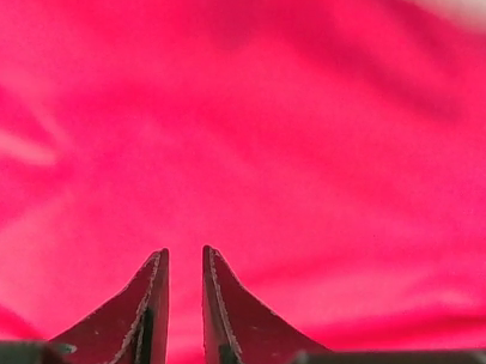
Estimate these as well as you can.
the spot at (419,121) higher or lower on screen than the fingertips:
Higher.
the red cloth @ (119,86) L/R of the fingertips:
Left.
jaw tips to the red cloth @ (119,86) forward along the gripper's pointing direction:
6.2 cm.
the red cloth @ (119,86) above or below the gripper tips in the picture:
Above.
